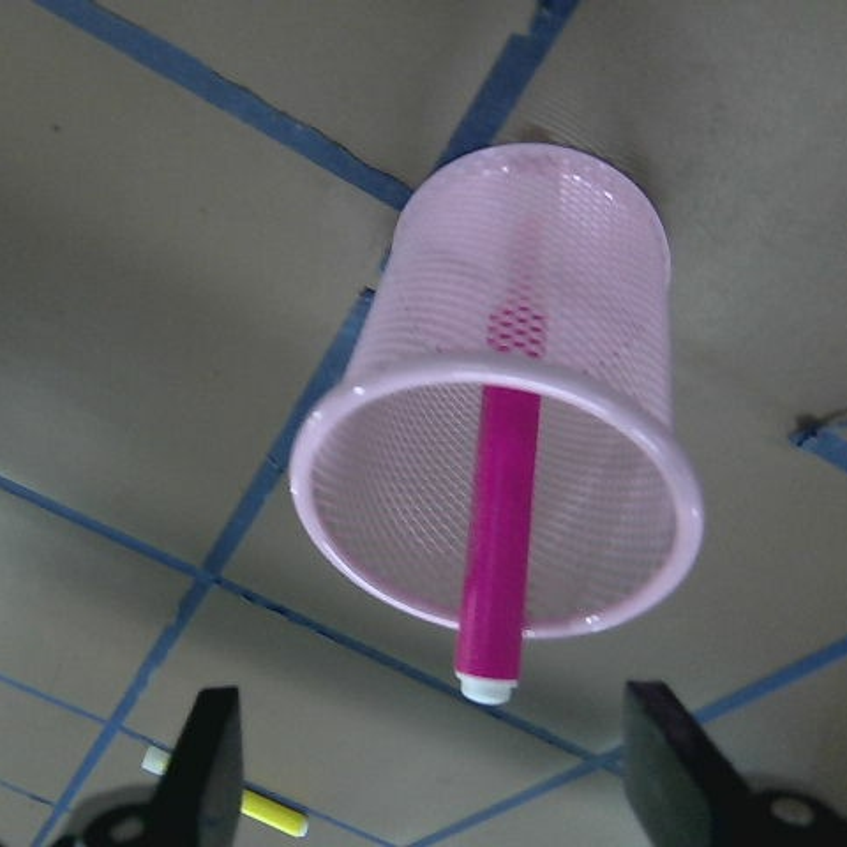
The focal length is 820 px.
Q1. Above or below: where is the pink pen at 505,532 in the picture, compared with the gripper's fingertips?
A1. Above

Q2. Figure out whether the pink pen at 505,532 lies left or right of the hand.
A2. Right

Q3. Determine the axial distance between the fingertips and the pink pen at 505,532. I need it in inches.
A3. About 1.1 in

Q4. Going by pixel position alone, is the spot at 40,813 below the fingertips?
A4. Yes

